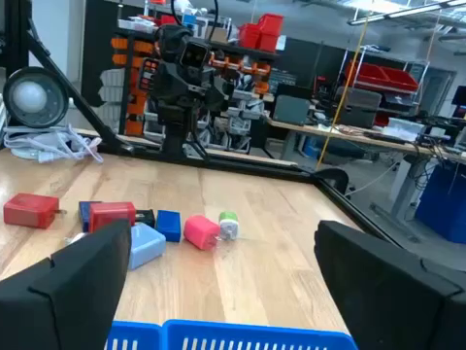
By how much should the gripper move forward to bring its tips level with the red block at (30, 209)? Answer in a sentence.
Answer: The red block at (30, 209) is 267 mm ahead.
How far left/right must the TCP travel to sit in line with the red block at (30, 209)? Tell me briefly.
Answer: 219 mm left, roughly.
how far ahead along the gripper direction is the dark blue block at (168, 218)
Answer in a sentence.
Answer: It's 317 mm.
Tell me which way, left or right, the TCP should go for the dark blue block at (168, 218). Answer in a sentence.
Answer: Pretty sure it's left.
